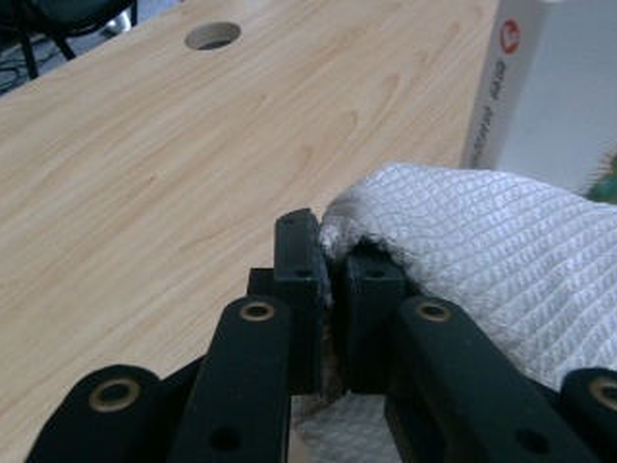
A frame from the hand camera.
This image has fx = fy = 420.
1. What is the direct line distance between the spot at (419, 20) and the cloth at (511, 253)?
approx. 29.8 cm
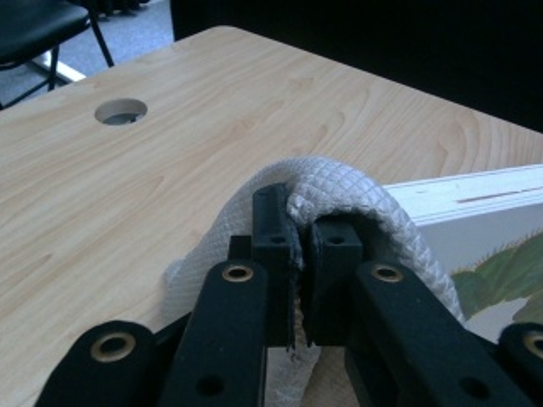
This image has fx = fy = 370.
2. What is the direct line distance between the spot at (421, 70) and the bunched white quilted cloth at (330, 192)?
approx. 116.5 cm
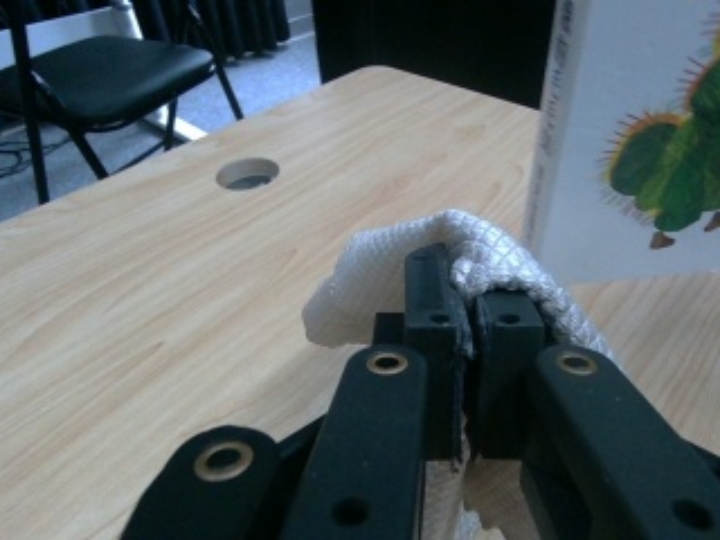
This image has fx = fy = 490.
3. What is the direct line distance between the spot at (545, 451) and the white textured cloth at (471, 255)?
approx. 4.1 cm
